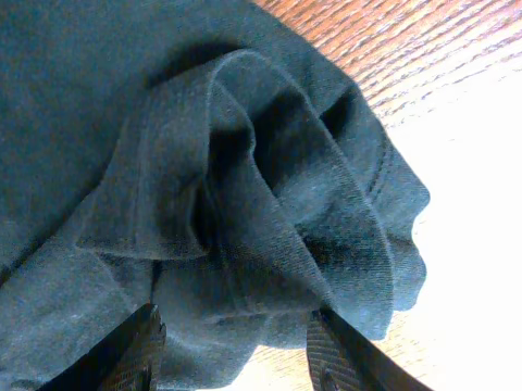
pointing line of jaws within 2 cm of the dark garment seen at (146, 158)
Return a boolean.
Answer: False
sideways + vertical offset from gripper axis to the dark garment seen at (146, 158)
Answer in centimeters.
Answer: It's 2.3 cm to the left and 4.1 cm up in the gripper's frame.
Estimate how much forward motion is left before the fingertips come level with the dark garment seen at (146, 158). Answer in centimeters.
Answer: That'd be 1.7 cm.
